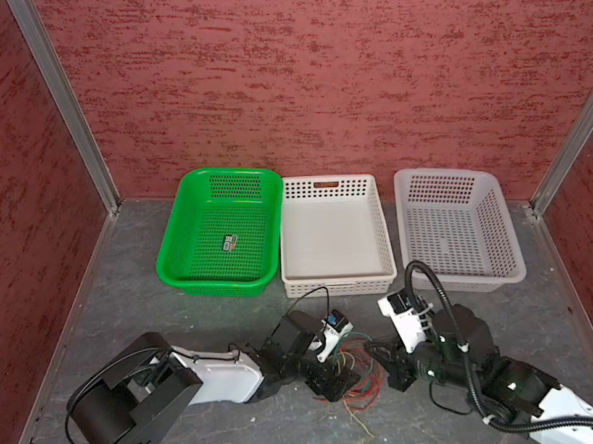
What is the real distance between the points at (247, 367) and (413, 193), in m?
0.755
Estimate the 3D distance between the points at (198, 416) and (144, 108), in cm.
70.3
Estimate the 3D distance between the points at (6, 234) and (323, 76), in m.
0.712
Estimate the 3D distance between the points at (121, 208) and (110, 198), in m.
0.037
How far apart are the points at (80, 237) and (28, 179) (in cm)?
24.3
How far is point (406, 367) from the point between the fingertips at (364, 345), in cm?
10.3
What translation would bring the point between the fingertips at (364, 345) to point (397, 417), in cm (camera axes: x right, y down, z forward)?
7.6, 16.3, 10.2
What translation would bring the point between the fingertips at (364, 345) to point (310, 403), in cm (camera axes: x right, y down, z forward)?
-9.4, 14.2, 11.9
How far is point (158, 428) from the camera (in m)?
0.482
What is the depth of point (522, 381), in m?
0.568
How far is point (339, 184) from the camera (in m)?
1.217
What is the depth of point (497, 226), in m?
1.104
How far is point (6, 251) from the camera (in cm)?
83.0
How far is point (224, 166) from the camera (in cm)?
119.1
